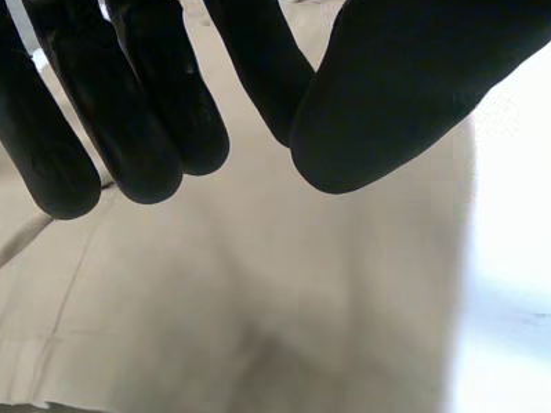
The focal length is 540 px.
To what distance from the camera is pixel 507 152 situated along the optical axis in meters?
0.319

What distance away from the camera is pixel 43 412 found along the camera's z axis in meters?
0.275

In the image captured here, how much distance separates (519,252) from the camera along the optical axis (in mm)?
270

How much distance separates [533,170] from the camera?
0.301 metres

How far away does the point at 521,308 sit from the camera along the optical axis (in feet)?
0.824

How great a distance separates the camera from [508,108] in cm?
34.3
